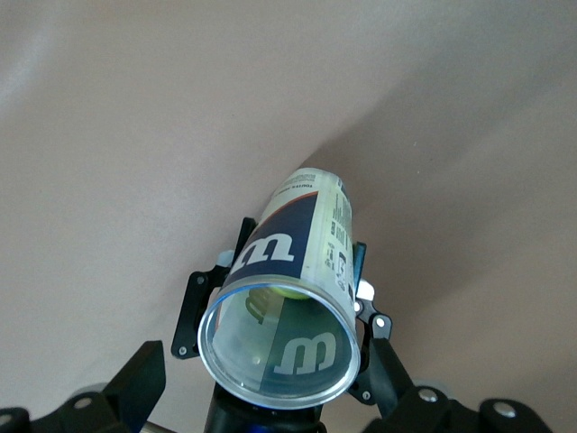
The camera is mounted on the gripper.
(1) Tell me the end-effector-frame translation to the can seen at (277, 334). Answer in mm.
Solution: 2 mm to the right / 31 mm down / 77 mm forward
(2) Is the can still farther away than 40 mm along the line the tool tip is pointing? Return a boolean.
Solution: True
